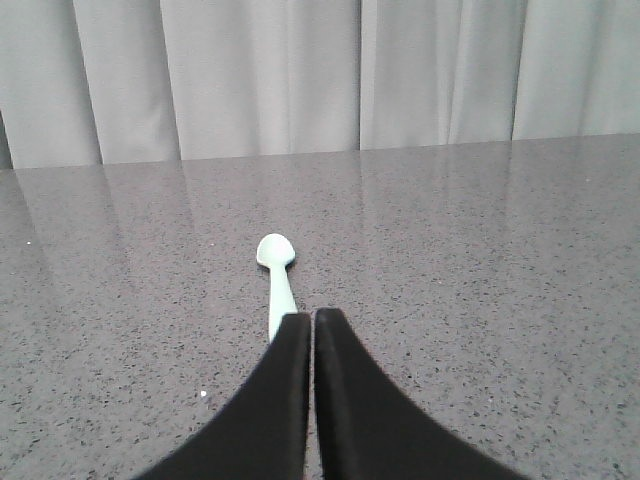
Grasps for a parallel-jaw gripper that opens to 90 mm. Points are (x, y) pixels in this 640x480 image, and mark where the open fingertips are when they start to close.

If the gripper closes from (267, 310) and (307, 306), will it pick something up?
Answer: No

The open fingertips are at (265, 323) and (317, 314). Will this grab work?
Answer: No

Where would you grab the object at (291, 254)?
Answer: [[256, 281], [302, 274]]

